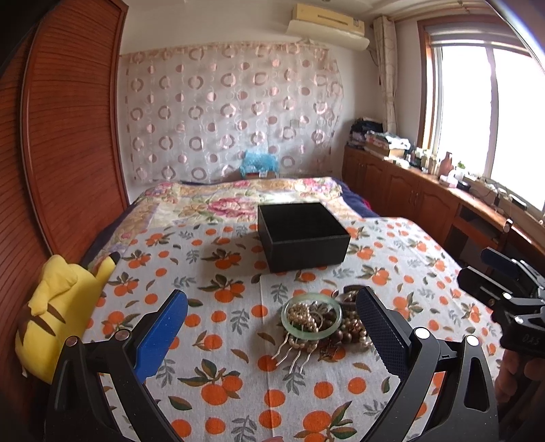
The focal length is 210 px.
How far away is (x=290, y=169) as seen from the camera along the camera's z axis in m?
2.179

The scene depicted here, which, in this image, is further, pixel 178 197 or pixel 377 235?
pixel 178 197

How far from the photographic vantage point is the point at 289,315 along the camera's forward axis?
0.238 meters

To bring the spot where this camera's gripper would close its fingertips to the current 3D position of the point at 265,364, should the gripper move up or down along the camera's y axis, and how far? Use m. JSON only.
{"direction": "down", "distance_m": 0.107}

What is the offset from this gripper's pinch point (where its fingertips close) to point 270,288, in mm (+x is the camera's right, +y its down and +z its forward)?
(-1, 45, 158)

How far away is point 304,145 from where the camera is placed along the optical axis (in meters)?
2.064

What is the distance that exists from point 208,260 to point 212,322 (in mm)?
122

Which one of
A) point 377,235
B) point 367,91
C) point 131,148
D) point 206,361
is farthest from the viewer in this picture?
point 367,91

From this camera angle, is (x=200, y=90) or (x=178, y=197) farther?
(x=200, y=90)

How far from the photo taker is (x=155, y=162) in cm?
184.3

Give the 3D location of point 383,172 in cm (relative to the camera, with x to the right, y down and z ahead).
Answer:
(99.0, -52.6, 162.1)

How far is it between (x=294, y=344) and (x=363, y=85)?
2606 millimetres

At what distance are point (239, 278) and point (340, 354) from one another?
0.177m

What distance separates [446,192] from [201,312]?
4.875 ft

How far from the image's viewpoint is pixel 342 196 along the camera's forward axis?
137.5 cm

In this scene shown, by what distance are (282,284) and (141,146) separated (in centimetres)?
218.0

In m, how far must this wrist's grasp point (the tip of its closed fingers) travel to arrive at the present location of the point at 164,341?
0.075

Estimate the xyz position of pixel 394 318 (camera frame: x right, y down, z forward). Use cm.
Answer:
(5.2, 3.7, 7.2)

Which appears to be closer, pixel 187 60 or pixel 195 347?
pixel 195 347

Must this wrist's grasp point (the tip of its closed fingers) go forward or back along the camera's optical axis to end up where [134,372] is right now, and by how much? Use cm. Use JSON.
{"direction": "back", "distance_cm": 8.6}

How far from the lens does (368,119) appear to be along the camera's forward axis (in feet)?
6.038

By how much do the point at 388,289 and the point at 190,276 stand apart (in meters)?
0.308

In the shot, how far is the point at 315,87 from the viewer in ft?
5.749

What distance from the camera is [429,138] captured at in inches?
57.57

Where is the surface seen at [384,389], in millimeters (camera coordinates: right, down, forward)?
(122, 171, 153)

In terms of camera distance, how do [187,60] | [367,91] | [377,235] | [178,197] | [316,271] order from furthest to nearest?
[367,91] → [187,60] → [178,197] → [377,235] → [316,271]

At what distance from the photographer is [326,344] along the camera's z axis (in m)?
0.212
